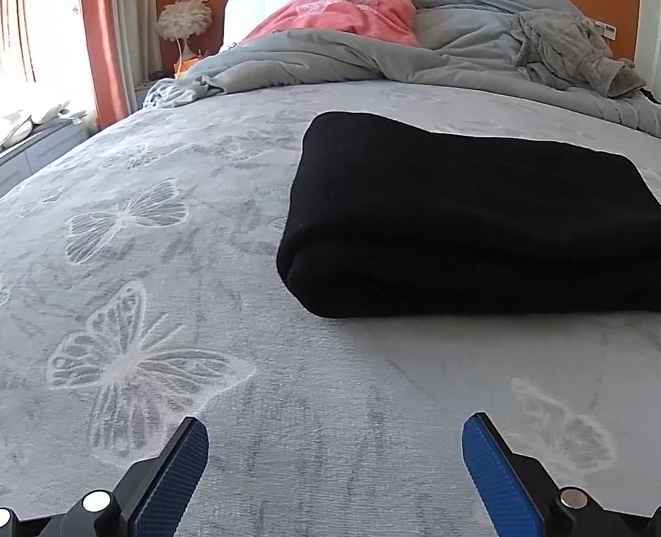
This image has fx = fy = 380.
In this picture, how far from the camera is the bedspread near (148,301)? -> 244 millimetres
I'm trying to figure out how much farther back the spot at pixel (272,111) is than the spot at pixel (421,166). Any idea? -> 412 millimetres
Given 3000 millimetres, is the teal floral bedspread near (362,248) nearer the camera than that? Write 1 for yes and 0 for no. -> not visible
Where in the image do you see the rumpled grey duvet, and how far from the camera (in mm)? -> (458,48), 1119 millimetres
I'd like the distance from the camera to the pink pillow near (341,9). -> 1022 millimetres
What is the depth value of the spot at pixel (203,118)? -> 672 millimetres
